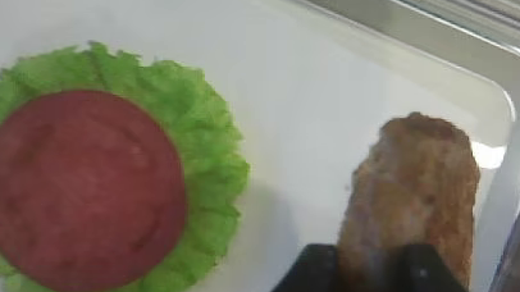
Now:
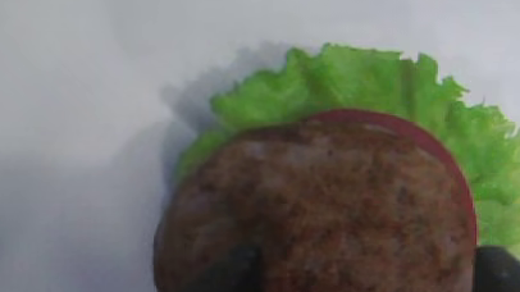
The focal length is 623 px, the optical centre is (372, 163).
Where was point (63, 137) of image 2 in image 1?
out of view
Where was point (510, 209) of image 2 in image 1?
[214, 131]
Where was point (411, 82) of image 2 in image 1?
[97, 64]
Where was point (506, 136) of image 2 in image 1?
[187, 79]
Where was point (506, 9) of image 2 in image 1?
out of view
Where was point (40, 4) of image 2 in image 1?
out of view
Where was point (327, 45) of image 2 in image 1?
[21, 60]
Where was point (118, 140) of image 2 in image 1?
out of view
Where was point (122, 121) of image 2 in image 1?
out of view
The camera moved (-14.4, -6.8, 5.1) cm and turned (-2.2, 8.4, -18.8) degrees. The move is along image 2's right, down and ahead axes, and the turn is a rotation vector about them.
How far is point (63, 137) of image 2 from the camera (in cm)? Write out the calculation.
Same point in image 1: out of view, so can't triangulate
Depth by eye ≈ 18.7 cm
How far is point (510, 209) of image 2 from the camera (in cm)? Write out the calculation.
Same point in image 1: (214, 131)
Lens distortion: small
Corrected for the turn = (214, 131) rotated by (2.2, -8.4, 18.8) degrees = (137, 38)
Parallax in x = 137 − 510 = -373 px
Pixels from centre = 137 − 372 = -235 px
Depth = (focal length × move right − pixels from centre × move ahead) / parallax = (623 × (-14.4) − (-235) × 5.1) / (-373) = (-8971.2 − (-1198.5)) / (-373) = -7772.7 / (-373) = 20.8 cm
